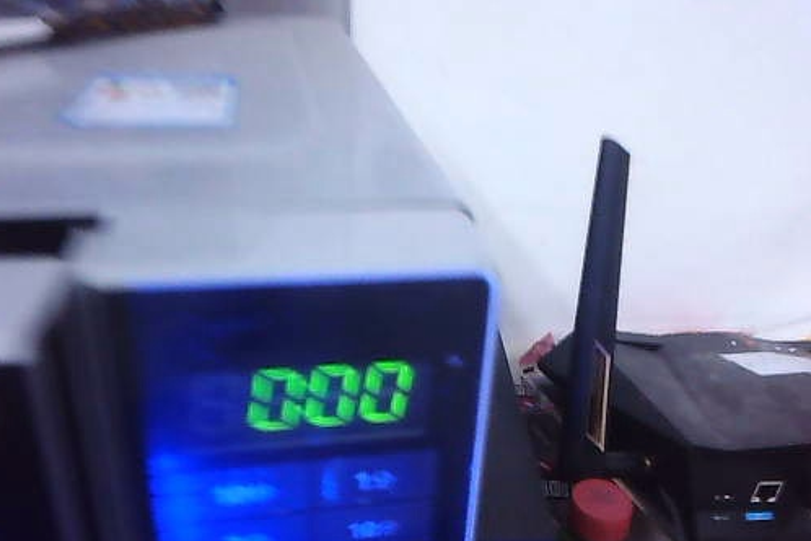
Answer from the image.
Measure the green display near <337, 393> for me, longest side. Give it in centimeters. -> 3 centimeters.
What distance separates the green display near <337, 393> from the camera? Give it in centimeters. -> 15 centimeters.
